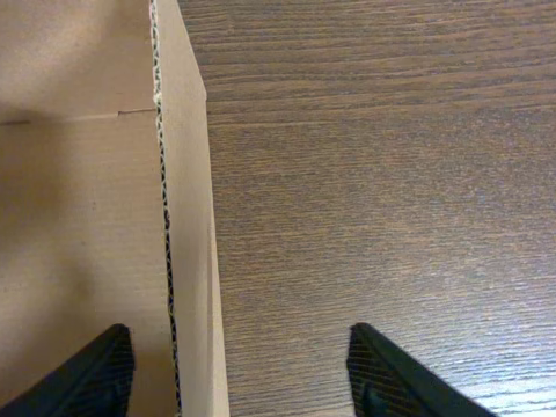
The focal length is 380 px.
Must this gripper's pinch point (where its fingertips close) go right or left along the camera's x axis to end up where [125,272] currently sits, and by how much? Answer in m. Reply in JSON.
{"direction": "left", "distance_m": 0.064}

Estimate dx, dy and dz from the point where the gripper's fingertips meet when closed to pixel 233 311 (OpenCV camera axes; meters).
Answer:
(-0.012, 0.014, 0.082)

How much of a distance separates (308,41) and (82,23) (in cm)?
11.5

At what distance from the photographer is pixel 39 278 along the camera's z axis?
17.1cm

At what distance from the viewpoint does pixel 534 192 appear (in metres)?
0.193

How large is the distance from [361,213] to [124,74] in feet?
0.404

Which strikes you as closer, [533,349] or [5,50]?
[5,50]

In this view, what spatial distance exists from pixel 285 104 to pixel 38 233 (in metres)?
0.138

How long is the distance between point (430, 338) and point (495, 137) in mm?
104

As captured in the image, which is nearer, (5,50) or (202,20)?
(5,50)

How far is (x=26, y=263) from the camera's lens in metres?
0.172

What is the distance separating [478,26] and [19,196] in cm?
24.9

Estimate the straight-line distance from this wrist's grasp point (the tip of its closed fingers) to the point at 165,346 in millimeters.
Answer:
94

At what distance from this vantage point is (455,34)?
20.0 cm

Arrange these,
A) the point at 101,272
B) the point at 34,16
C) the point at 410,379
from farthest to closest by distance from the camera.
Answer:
the point at 101,272, the point at 34,16, the point at 410,379

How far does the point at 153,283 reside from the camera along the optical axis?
0.175m

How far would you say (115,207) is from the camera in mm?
178

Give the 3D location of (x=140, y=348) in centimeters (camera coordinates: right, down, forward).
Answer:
(-6.5, 6.6, 17.1)

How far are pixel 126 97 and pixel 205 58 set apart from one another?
1.88 inches

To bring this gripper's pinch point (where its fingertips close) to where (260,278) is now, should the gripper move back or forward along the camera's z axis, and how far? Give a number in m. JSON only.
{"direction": "forward", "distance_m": 0.084}

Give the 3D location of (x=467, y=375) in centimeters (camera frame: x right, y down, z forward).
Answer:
(8.7, 7.7, 18.0)

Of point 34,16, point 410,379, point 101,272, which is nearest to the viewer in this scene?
point 410,379

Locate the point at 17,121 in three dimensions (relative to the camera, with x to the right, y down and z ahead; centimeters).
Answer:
(-13.0, -4.4, 17.6)

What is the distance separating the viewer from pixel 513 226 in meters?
0.190

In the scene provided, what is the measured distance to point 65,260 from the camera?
0.173m

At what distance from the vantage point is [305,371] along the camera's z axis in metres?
0.175
